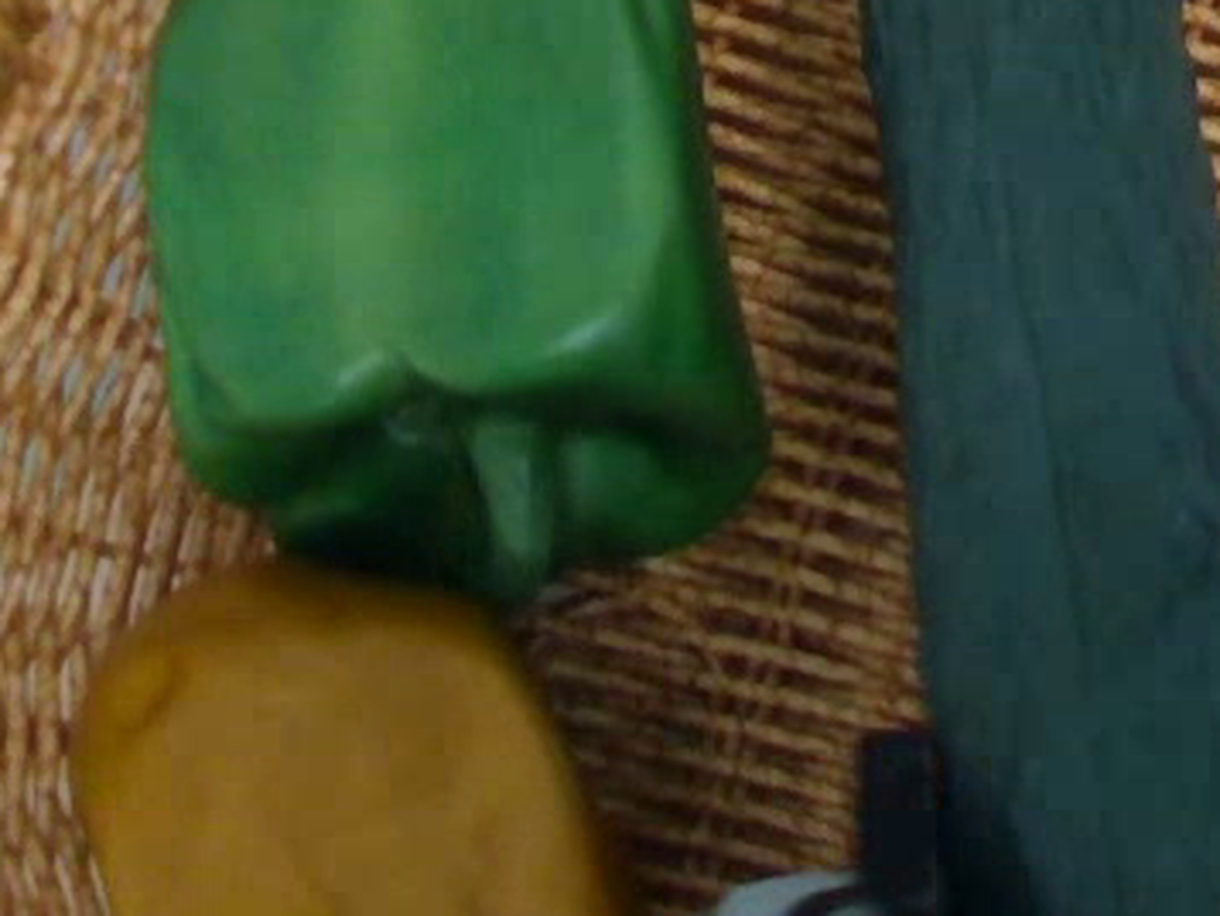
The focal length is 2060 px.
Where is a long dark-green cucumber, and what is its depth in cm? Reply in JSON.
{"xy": [1108, 521], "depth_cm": 17.8}
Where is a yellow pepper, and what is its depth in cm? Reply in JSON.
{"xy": [319, 852], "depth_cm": 21.6}
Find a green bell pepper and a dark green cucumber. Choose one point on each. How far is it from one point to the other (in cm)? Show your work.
Green bell pepper: at (435, 179), depth ≈ 21.9 cm
Dark green cucumber: at (1108, 418), depth ≈ 18.2 cm
Offset across the image ≈ 7.3 cm
Depth offset = 21.9 − 18.2 = 3.7 cm
Straight-line distance = √(offset across the image² + depth offset²) = √(7.3² + 3.7²) = 8.2 cm
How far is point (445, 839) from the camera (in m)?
0.217
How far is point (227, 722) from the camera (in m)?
0.221
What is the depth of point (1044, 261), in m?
0.188
